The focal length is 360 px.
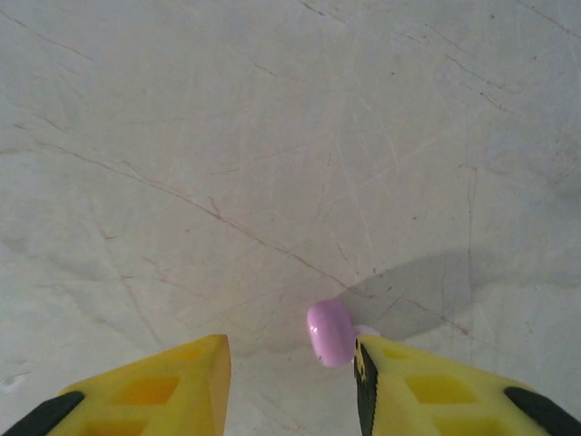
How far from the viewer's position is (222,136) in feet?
0.41

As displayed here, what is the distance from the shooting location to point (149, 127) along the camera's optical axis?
4.88 inches

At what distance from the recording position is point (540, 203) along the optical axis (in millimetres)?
127

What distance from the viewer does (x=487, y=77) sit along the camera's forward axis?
12.6cm

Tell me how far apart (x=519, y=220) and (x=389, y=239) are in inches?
1.87

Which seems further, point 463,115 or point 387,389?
point 463,115

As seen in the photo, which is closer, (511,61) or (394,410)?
(394,410)

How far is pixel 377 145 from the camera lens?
0.13 m

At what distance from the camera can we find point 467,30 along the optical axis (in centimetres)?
12.6

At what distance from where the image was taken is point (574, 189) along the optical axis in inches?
5.00

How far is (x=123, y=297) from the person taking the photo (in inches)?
4.87

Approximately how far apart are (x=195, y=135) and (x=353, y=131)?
0.06 metres

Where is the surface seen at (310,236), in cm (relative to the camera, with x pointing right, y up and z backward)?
(0.8, -0.6, -12.5)

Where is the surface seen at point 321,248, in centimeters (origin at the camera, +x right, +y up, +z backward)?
(1.2, -1.0, -12.5)

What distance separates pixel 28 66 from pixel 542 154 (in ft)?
0.60

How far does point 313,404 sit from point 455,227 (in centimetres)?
8.0

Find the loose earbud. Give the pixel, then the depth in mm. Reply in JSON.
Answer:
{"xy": [330, 332], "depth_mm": 111}
